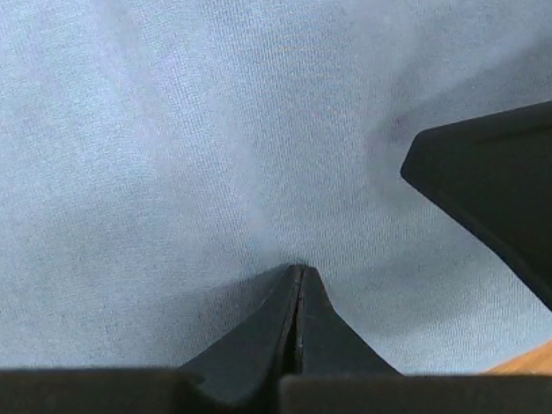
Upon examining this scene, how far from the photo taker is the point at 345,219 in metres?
0.157

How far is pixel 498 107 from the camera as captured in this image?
16.1cm

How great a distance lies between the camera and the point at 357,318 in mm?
165

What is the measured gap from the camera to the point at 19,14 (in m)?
0.129

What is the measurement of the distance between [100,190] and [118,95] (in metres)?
0.025

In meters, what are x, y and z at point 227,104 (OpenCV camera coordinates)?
(-0.013, -0.027, 0.144)

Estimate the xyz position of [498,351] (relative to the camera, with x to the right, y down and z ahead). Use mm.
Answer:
(79, 51, 181)

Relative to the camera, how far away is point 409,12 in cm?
15.0

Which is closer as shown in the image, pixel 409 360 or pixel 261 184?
pixel 261 184

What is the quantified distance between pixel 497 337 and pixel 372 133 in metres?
0.087

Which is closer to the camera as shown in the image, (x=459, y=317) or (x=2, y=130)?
(x=2, y=130)

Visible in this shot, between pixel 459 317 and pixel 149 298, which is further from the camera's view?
pixel 459 317

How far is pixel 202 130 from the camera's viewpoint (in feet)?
0.472

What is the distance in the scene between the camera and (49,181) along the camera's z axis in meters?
0.138

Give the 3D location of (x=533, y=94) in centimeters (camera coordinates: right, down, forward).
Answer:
(8.2, -3.6, 16.1)

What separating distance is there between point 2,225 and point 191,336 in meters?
0.057

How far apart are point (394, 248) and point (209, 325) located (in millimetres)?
60

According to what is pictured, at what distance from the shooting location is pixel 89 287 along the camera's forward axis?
0.480ft

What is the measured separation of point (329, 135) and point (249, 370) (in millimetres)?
88

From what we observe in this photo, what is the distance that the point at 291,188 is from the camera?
0.501 ft

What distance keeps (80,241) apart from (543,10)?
5.98 inches
